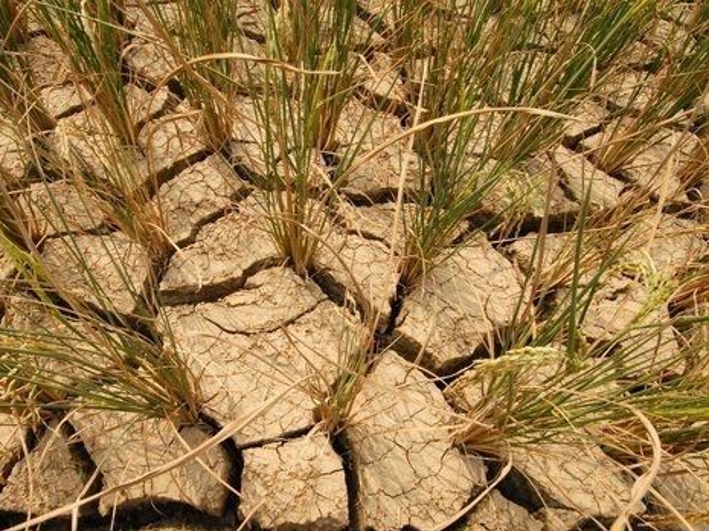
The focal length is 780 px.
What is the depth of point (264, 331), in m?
0.846
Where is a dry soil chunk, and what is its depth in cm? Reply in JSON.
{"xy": [264, 354], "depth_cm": 83.0}
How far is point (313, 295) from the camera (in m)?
0.874
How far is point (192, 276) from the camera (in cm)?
87.0
